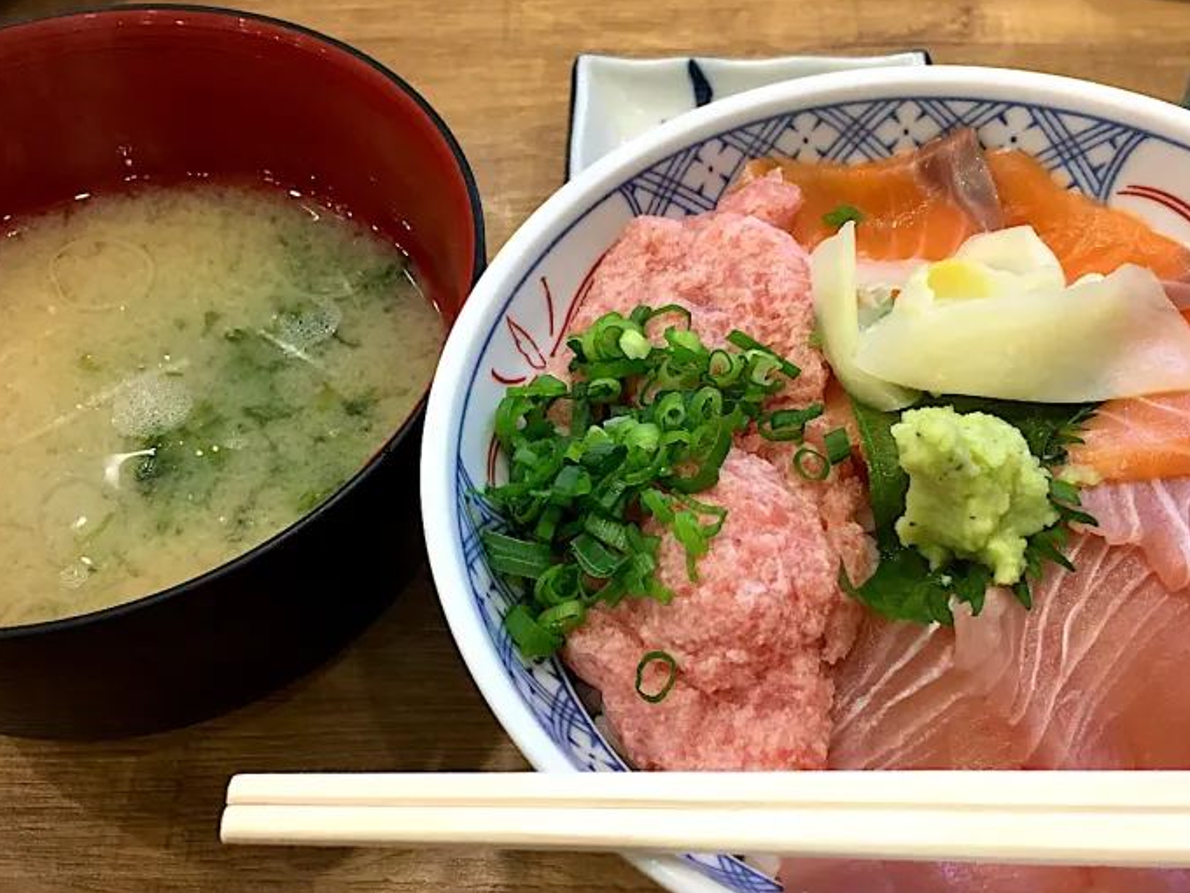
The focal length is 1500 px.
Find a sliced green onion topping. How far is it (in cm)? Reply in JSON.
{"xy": [622, 464], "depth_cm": 20.6}
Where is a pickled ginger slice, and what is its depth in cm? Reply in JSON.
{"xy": [1056, 345], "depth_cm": 21.2}
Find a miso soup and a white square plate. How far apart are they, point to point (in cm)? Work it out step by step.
Miso soup: at (107, 407), depth ≈ 25.3 cm
White square plate: at (674, 91), depth ≈ 30.7 cm
Offset in the image plane ≈ 11.8 cm
Depth offset = 30.7 - 25.3 = 5.4 cm
Straight-line distance = √(offset in the image plane² + depth offset²) = √(11.8² + 5.4²) = 13.0 cm
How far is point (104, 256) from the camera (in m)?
0.277
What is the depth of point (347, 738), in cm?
23.9
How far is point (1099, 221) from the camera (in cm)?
24.0
